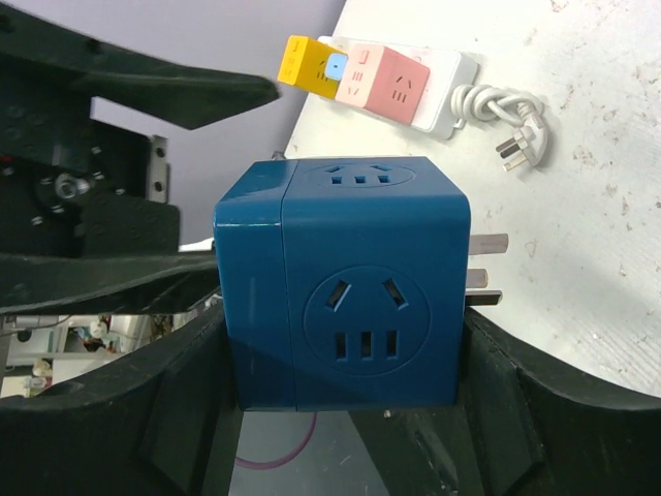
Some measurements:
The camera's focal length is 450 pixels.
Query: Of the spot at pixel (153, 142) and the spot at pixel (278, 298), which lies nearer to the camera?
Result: spot at pixel (278, 298)
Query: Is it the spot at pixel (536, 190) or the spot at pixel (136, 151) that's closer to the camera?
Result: spot at pixel (136, 151)
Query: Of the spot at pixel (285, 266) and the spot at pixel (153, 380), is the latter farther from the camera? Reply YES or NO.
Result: NO.
